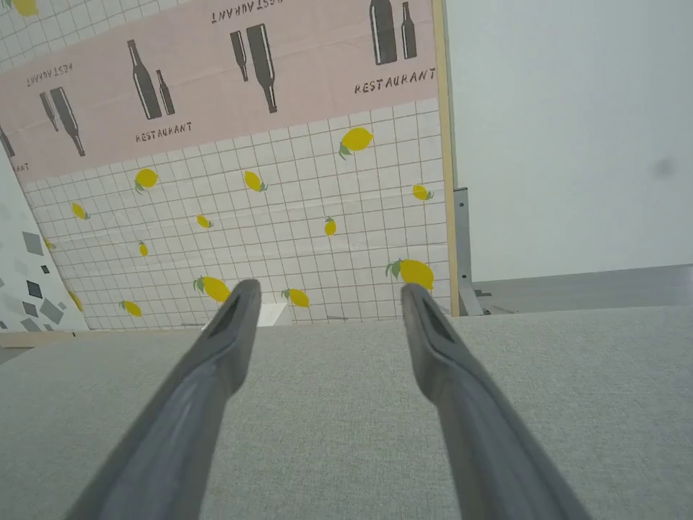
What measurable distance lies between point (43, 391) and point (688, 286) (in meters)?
1.46

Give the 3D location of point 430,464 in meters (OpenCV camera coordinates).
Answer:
(0.058, 0.142, 0.251)

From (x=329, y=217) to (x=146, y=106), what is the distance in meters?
0.56

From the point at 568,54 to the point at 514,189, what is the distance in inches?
13.23

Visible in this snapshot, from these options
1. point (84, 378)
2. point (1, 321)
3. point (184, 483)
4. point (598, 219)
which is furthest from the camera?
point (1, 321)

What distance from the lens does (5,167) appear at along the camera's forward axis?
1013 mm

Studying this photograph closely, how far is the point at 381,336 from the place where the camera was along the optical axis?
0.42m

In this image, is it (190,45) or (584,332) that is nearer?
(584,332)

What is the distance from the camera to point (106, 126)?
91.6 centimetres

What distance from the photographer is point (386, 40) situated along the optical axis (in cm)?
75.6

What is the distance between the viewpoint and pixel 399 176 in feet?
2.81

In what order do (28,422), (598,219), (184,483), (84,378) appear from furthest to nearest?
(598,219)
(84,378)
(28,422)
(184,483)

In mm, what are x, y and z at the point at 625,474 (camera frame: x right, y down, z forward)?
(172, 132, 225)

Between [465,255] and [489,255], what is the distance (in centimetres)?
6.9

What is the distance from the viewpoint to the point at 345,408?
12.22 inches

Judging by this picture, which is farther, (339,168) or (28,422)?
(339,168)

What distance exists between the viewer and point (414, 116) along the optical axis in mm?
801

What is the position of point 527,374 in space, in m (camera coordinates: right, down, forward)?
(0.159, 0.101, 0.325)

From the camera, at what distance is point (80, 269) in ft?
3.71

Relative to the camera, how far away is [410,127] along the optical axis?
811 millimetres

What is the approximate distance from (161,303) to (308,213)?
61.7 centimetres

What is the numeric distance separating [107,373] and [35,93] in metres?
0.96
